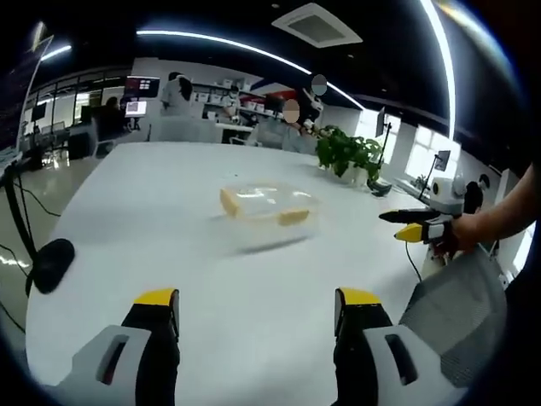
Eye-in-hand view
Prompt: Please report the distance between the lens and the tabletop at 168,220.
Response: 0.293 metres

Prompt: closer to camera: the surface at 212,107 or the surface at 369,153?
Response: The surface at 369,153

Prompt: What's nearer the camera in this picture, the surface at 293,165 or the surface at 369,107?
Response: The surface at 293,165

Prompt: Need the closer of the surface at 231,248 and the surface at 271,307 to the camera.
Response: The surface at 271,307

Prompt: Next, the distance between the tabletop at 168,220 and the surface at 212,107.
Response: 5.573 metres

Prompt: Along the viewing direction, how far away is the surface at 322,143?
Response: 0.848 metres

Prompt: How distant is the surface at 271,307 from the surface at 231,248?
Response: 0.117 metres

